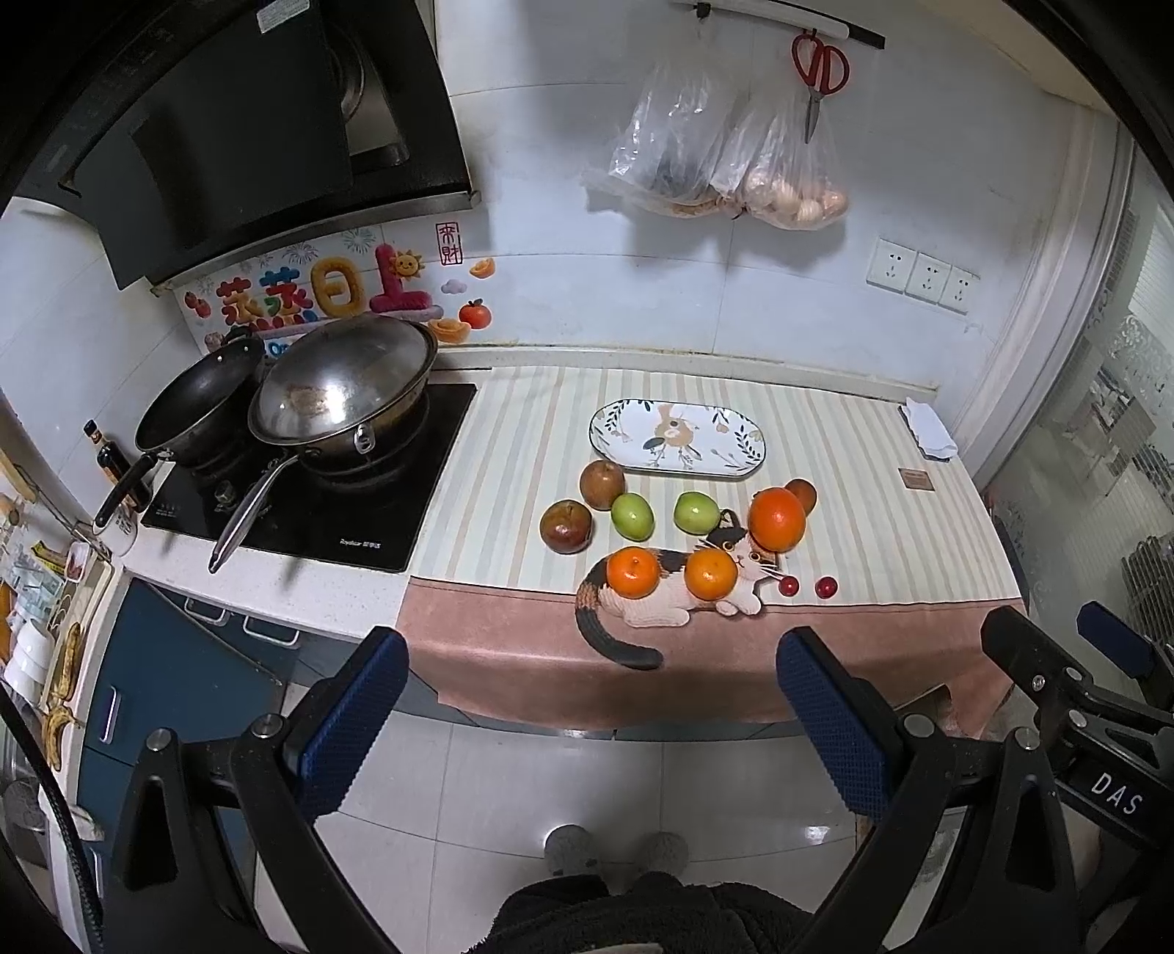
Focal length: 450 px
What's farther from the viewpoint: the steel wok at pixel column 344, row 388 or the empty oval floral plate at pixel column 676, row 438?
empty oval floral plate

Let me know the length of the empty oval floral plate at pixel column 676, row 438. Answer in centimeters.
28.7

